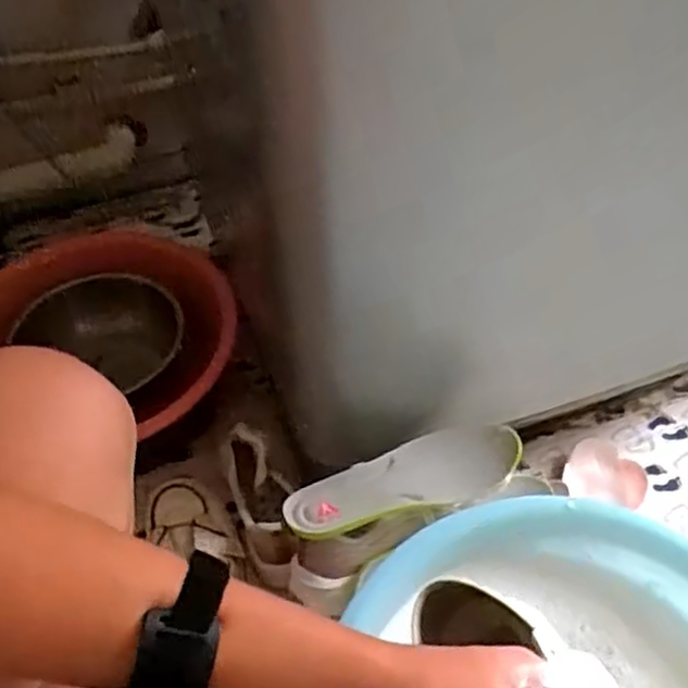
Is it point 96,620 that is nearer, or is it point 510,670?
point 96,620

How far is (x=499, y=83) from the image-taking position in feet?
1.96

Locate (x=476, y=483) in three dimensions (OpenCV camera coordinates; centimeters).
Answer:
(12.4, 13.1, 70.8)

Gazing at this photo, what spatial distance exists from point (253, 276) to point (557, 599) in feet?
1.69

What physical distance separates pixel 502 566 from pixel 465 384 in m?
0.42

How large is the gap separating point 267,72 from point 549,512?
0.40 meters

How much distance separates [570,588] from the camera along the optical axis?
592 mm

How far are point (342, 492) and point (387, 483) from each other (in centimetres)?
4.4

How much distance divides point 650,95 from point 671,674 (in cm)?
44.8

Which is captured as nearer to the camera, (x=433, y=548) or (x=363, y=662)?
(x=363, y=662)

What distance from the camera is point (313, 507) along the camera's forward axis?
67.4 centimetres

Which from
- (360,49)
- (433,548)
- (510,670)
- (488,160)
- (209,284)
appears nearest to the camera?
(510,670)

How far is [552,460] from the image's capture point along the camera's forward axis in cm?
94.2

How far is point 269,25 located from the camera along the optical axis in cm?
50.7

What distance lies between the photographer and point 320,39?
0.52 m

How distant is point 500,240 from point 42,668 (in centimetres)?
62.6

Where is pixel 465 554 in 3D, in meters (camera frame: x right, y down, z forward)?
(0.097, 0.168, 0.597)

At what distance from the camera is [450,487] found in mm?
710

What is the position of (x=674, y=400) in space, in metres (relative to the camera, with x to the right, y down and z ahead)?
(0.433, 0.076, 1.005)

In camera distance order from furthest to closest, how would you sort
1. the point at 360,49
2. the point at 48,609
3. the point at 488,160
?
the point at 488,160 > the point at 360,49 > the point at 48,609

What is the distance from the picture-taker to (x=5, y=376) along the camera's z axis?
43.5cm

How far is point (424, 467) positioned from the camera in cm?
72.1

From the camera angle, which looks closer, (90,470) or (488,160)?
(90,470)
